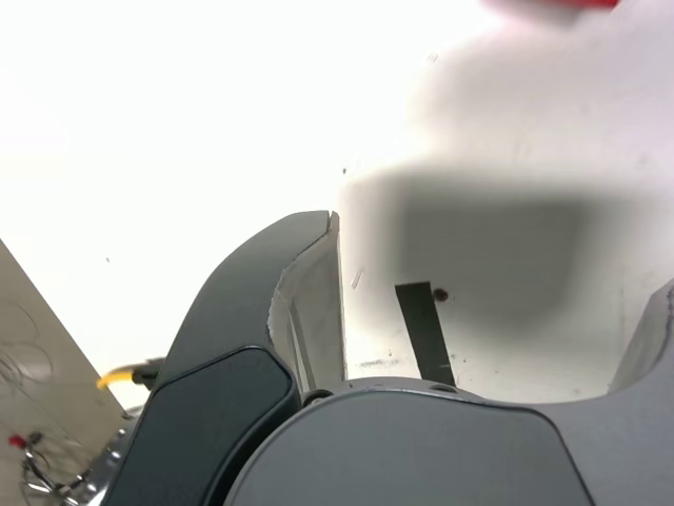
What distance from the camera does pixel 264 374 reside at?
6.9 cm

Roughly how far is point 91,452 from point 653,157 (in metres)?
2.616

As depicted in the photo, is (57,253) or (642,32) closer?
(642,32)

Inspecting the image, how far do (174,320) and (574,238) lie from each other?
255 mm

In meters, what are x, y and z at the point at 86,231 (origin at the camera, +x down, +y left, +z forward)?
(-0.015, 0.163, 0.269)

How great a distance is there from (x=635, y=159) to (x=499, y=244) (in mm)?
66

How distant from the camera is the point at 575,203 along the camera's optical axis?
187 mm

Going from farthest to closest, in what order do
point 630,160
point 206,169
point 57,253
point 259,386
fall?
point 57,253 → point 206,169 → point 630,160 → point 259,386

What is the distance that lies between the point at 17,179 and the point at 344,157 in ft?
0.711

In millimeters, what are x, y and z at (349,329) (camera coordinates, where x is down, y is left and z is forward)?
(47, -10, 257)

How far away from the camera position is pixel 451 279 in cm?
22.2

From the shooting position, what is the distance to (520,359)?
0.237m

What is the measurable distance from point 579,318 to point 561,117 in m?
0.107

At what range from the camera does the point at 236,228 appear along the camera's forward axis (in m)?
0.240

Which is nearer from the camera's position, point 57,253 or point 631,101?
point 631,101

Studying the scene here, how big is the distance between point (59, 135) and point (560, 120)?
0.861 ft

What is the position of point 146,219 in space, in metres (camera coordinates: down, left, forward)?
(-0.021, 0.115, 0.252)

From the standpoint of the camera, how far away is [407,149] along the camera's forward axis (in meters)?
0.193

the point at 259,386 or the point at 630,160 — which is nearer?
the point at 259,386

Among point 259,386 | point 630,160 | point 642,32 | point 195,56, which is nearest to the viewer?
point 259,386

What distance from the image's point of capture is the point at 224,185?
0.227 meters

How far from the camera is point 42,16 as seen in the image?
0.202 m

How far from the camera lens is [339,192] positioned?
21.2 cm
